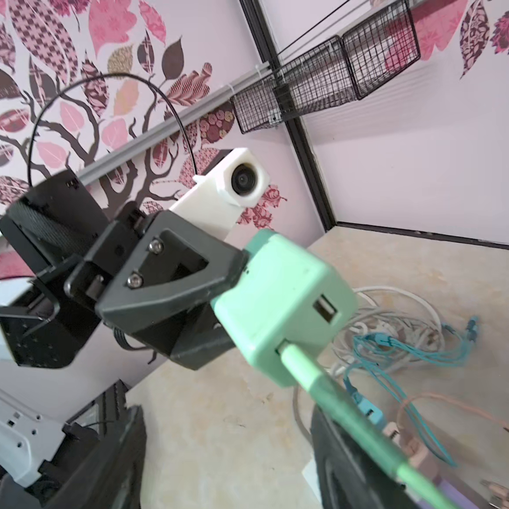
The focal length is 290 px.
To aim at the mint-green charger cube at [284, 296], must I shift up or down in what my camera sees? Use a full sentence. Judging by the wrist camera, the tool tip reaches alignment with the mint-green charger cube at [284, 296] by moving up.
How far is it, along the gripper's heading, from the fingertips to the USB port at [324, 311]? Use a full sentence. Measured along the approach axis, the fingertips are short of the USB port at [324, 311] by 1.5 cm.
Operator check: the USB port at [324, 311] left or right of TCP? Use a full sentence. Horizontally, the USB port at [324, 311] is offset from the gripper to the right.
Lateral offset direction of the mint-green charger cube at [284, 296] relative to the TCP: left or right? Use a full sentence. To center on the mint-green charger cube at [284, 296], the arm must translate right.
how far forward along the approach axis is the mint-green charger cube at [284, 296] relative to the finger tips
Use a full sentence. In the pointing direction, the distance still to close between the jaws and the mint-green charger cube at [284, 296] is 1.7 cm.
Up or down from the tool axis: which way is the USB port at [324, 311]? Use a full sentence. To aim directly at the USB port at [324, 311], the end effector must shift, in its own frame, up.
